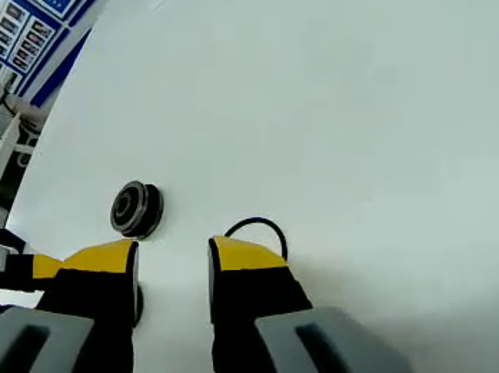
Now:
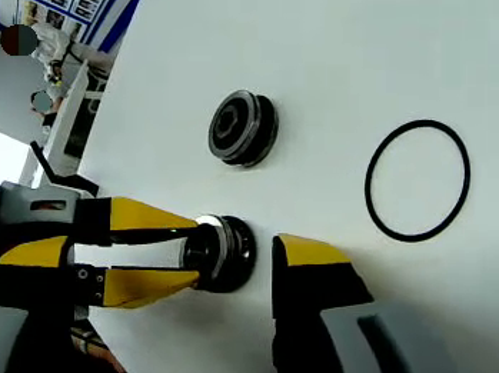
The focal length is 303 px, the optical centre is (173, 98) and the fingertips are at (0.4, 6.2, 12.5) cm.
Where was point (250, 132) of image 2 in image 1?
[139, 214]
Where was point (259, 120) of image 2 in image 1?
[146, 206]
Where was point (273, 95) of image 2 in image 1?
[161, 183]
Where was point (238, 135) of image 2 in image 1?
[130, 215]
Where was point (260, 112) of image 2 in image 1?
[148, 199]
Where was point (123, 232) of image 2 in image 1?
[41, 280]
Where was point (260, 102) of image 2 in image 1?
[149, 191]
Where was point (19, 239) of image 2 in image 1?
out of view
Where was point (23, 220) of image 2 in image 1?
out of view
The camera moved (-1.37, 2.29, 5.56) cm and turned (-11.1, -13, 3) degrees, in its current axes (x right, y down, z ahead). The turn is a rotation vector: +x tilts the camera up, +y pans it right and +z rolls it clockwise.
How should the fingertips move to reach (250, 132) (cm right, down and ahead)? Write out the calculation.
Match in image 1: (139, 214)
Lens distortion: too large to triangulate
Depth by eye: about 15.2 cm
Right of the camera = (x - centre x) * depth / focal length = (250 - 173) * 15.2 / 303 = 3.9 cm
Down from the camera = (y - centre y) * depth / focal length = (132 - 98) * 15.2 / 303 = 1.7 cm
From the fingertips = (right, down, depth) - fingertips = (3.9, 1.7, 15.2) - (0.4, 6.2, 12.5) = (3.5, -4.5, 2.7) cm
If I closed now, would that point be between the fingertips? no
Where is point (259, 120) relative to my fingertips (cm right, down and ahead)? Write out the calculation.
Match in image 1: (146, 206)
Lens distortion: too large to triangulate
Depth by eye: about 15.3 cm
Right of the camera: about 4.5 cm
Down from the camera: about 1.2 cm
From the fingertips = (right, down, depth) - fingertips = (4.5, 1.2, 15.3) - (0.4, 6.2, 12.5) = (4.1, -5.0, 2.8) cm
If I closed now, would that point be between the fingertips? no
